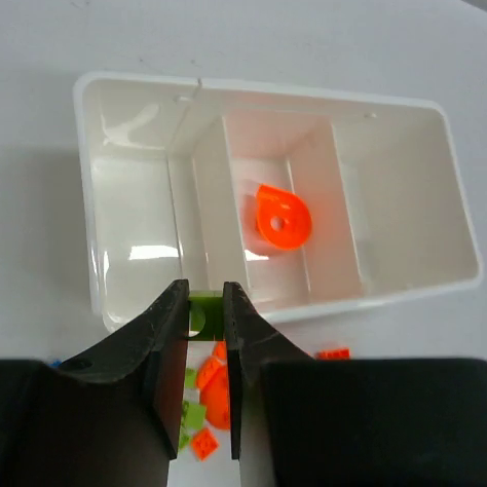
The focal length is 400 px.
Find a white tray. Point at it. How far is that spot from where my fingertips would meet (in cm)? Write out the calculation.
Where the fingertips would meet: pixel (212, 290), depth ≈ 14.9 cm
White tray: pixel (458, 215), depth ≈ 29.6 cm
Forward = object depth − fingertip depth = 29.6 − 14.9 = 14.7 cm
Right of the fingertips ≈ 17.7 cm
Down from the fingertips ≈ -3.9 cm
Straight-line distance = √(forward² + right² + down²) = √(14.7² + 17.7² + (-3.9)²) = 23.3 cm
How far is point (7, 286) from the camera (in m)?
0.255
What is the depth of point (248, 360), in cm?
7.7
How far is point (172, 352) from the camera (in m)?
0.092
